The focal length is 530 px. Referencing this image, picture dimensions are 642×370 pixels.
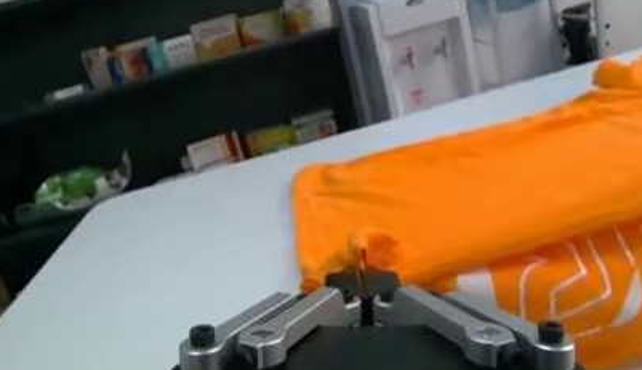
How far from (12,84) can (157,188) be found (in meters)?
1.509

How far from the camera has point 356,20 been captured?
5.310ft

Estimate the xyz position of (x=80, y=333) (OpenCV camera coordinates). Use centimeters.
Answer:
(-16.8, 10.4, 37.8)

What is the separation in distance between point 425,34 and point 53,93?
1.204 m

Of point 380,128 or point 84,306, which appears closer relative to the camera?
point 84,306

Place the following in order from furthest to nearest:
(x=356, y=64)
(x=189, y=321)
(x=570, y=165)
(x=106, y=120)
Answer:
(x=106, y=120), (x=356, y=64), (x=570, y=165), (x=189, y=321)

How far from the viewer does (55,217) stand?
1.753 meters

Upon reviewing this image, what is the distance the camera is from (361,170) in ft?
1.664

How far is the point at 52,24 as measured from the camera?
1.770m

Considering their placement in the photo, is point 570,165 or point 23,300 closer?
point 570,165

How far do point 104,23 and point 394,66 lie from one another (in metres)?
1.007

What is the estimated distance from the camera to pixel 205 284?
0.397 m

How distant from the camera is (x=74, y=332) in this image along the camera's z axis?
0.383 meters

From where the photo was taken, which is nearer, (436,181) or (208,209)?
(436,181)

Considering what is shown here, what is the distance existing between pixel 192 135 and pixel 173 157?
0.111 m

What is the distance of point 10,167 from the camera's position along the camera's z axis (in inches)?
74.77

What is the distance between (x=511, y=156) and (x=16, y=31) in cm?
184.7

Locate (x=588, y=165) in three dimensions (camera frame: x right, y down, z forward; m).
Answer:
(0.204, -0.015, 0.395)

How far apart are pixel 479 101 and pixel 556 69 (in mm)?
1576

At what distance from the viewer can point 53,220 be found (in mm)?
1755

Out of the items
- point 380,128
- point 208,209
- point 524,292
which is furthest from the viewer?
point 380,128

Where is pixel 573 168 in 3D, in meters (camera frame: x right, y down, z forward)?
(0.195, -0.012, 0.399)

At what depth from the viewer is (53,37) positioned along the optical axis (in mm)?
1786
